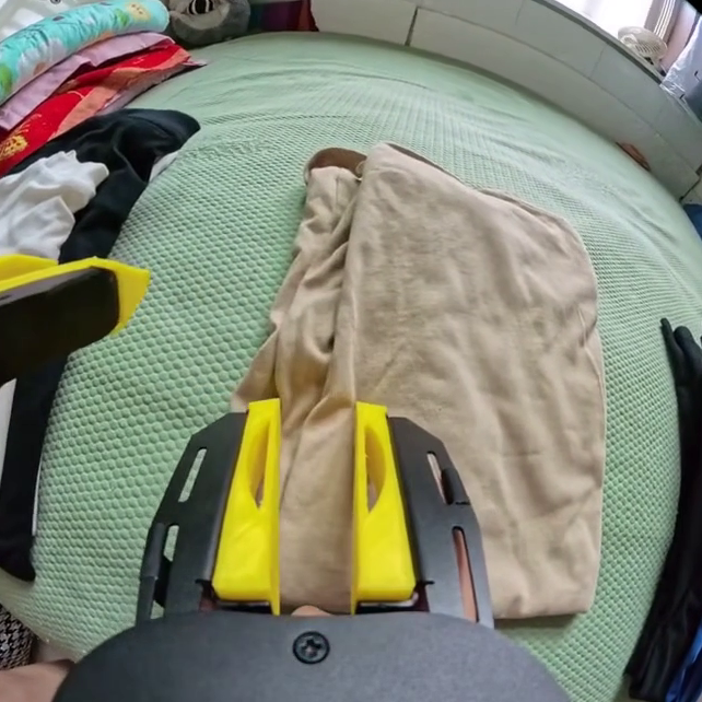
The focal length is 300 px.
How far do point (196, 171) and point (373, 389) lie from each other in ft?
0.913

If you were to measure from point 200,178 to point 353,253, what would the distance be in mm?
188

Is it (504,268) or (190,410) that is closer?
(190,410)

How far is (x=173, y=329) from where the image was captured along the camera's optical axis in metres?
0.179

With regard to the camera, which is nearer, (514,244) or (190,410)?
(190,410)

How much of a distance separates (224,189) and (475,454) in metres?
0.288

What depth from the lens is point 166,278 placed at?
7.58 inches

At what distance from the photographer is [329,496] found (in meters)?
0.137

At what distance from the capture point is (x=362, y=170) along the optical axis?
23.5cm

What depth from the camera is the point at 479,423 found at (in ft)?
0.572

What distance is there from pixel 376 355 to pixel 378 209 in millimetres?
105

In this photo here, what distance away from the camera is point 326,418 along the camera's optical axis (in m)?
0.155

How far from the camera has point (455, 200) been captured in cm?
21.5

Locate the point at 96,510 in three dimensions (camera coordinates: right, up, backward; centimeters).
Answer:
(-15.6, -9.0, -12.6)

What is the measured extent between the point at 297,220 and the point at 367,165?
0.068 meters

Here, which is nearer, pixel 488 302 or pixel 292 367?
pixel 292 367

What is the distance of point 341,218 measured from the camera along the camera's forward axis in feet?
0.705

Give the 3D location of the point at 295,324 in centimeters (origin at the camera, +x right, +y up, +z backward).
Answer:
(-3.1, 1.6, -17.3)

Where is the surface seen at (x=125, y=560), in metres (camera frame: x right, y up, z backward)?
(-0.132, -0.116, -0.117)

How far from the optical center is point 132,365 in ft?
0.541

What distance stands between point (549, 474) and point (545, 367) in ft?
0.239
